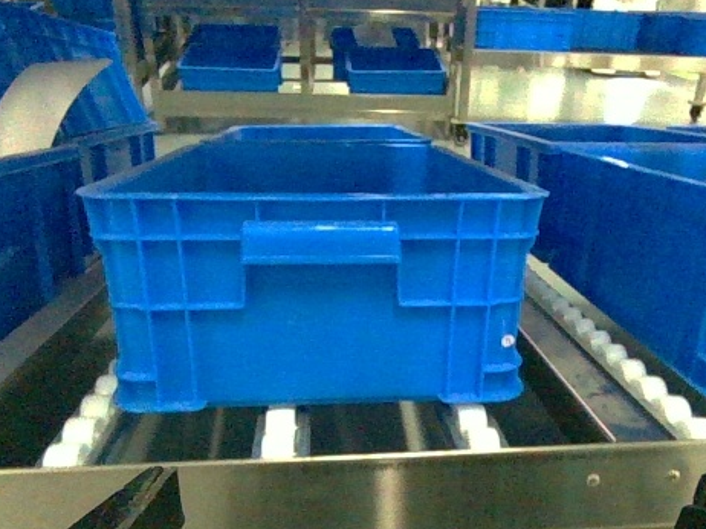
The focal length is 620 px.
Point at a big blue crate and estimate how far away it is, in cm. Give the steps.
Location: (284, 272)
Opposite edges: (107, 279), (522, 266)
Span in the image = √((522 − 107)² + (279 − 266)²) = 415 px
True span ≈ 30.0 cm
Distance = focal length × true span ÷ span in the image = 620 × 30.0 ÷ 415 = 44.8 cm
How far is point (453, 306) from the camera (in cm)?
45.7
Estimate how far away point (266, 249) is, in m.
0.413
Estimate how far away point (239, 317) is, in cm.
44.7
